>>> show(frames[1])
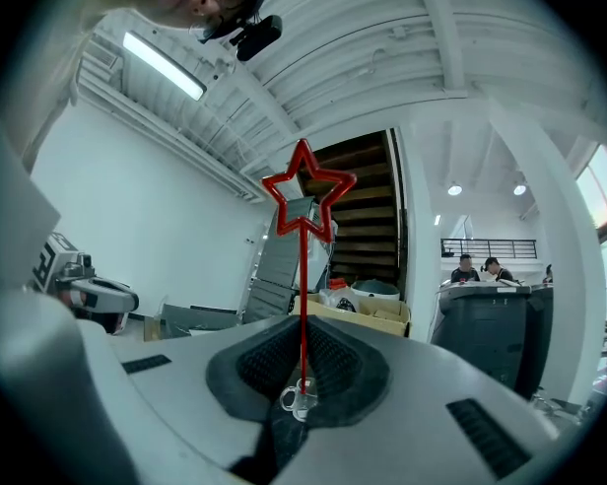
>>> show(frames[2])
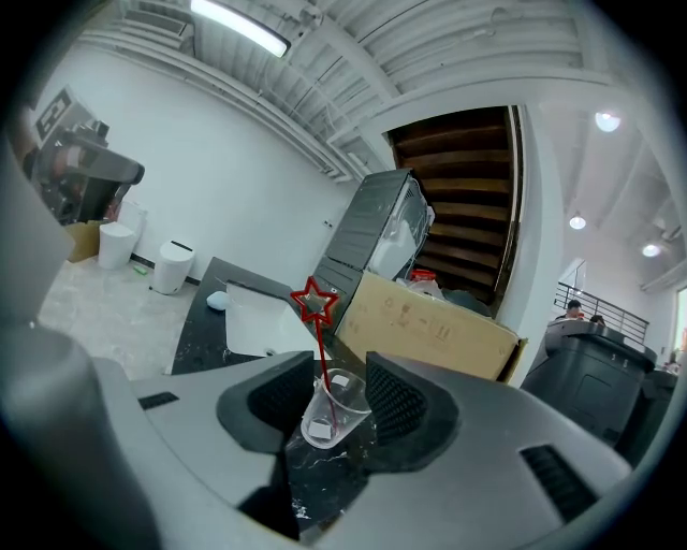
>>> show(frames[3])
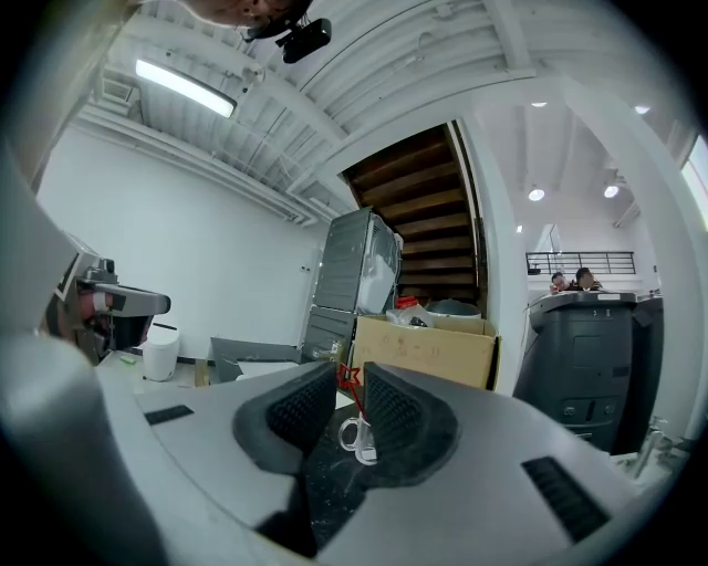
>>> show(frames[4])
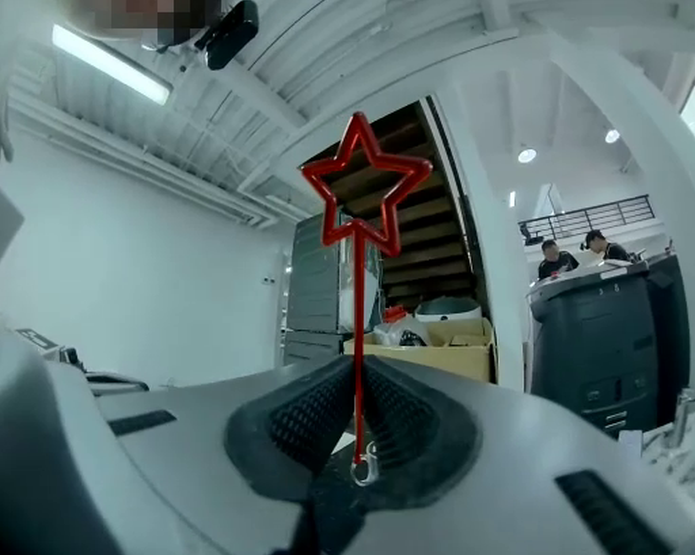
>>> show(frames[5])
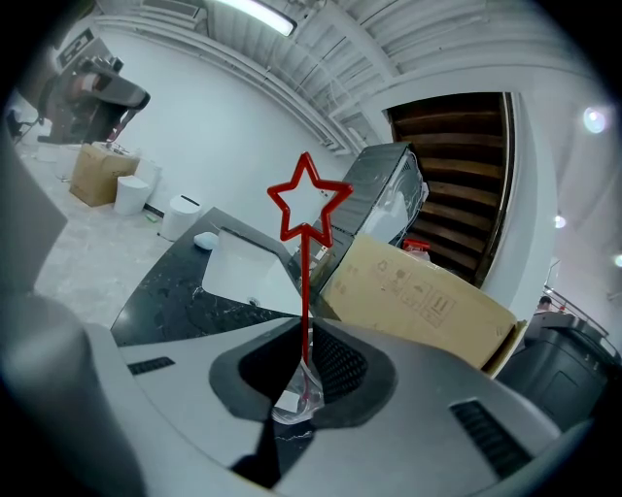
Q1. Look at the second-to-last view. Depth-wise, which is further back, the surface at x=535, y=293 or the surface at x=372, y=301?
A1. the surface at x=372, y=301

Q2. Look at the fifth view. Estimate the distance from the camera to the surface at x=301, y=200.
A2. 2.78 meters

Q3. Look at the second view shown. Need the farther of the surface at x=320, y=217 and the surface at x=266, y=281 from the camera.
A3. the surface at x=320, y=217

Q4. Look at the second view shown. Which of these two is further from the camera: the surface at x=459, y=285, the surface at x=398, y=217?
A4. the surface at x=459, y=285

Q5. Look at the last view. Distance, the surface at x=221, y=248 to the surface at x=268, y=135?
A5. 2.48 meters

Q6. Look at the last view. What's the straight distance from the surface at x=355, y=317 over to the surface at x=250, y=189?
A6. 2.51 meters

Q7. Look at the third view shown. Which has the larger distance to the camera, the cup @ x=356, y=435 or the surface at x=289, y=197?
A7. the surface at x=289, y=197

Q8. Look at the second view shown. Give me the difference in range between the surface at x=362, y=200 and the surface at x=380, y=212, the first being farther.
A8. 0.19 meters

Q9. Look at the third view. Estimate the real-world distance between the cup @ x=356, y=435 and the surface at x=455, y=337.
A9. 0.37 meters

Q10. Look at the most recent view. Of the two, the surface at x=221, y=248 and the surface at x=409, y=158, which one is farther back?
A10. the surface at x=409, y=158

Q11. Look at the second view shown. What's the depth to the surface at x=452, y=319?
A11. 0.35 meters

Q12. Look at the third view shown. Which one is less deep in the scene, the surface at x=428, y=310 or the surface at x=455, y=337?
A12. the surface at x=455, y=337

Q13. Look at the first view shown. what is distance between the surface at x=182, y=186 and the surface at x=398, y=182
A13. 3.37 meters

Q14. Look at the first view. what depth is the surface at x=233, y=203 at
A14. 2.77 meters

